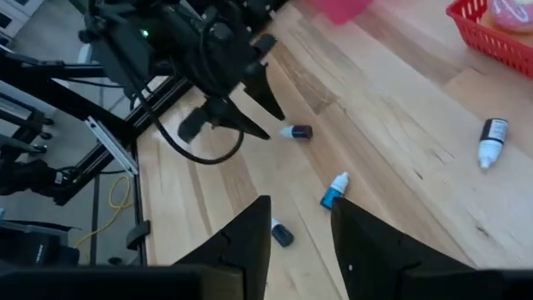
Operator: Direction check: does moving the pink donut located at x=524, y=14 to the small bottle located at x=337, y=189 mean going left or right in the image?
Robot: Left
Operator: In the image, to move the red basket located at x=532, y=60 to the small bottle located at x=337, y=189, is the direction down or up?
Robot: Down
Operator: Horizontally in the image, which side of the gripper is the red basket located at x=532, y=60 on?
Robot: Right
Operator: quick one: in the image, would the pink donut located at x=524, y=14 go down or up to get to the red basket located at x=532, y=60?
Robot: Down
